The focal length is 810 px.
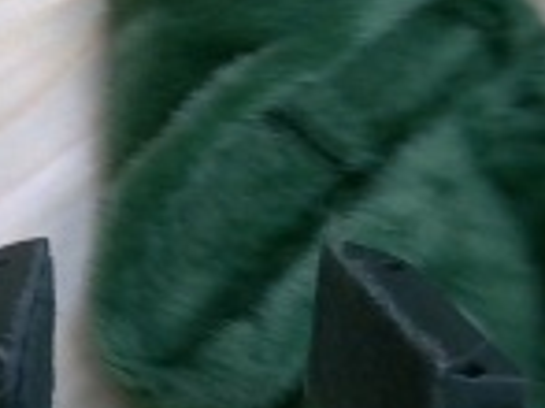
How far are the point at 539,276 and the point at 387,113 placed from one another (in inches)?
1.56

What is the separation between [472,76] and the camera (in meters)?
0.18

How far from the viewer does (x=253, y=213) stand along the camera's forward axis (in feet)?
0.44

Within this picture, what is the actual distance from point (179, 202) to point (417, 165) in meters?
0.05

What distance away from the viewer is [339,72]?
0.511 feet

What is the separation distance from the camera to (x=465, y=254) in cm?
14.7

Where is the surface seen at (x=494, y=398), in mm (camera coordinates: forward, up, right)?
(74, -17, 19)

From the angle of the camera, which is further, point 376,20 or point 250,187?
point 376,20

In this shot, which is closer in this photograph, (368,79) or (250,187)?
(250,187)

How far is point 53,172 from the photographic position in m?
0.17

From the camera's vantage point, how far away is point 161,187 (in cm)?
13.4

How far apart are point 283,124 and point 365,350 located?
65 millimetres

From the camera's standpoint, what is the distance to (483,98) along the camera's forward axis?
17.5 centimetres

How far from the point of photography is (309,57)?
155 mm

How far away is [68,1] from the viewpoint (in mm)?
201

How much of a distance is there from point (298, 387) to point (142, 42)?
0.281 feet

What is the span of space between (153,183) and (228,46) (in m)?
0.04

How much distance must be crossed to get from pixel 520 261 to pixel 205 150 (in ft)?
0.19

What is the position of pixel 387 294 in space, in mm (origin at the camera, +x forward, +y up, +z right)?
(84, -9, 11)

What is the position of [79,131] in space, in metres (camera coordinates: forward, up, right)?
(0.180, 0.017, -0.044)

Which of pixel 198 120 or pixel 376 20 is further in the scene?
pixel 376 20
